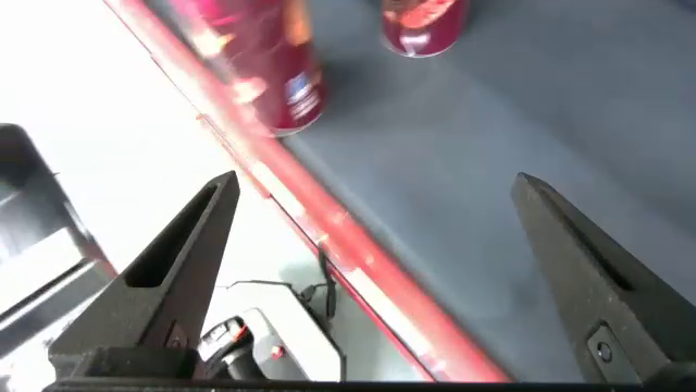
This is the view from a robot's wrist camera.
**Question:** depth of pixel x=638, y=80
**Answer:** 25.5 cm from the camera.

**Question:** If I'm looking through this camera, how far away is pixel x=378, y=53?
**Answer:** That's 29.4 cm.

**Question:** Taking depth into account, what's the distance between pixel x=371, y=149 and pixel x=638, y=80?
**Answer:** roughly 19.7 cm

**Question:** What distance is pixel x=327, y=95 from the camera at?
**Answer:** The depth is 28.0 cm.

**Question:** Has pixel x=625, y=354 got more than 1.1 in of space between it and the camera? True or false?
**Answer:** true

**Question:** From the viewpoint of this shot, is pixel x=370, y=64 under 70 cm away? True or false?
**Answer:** true

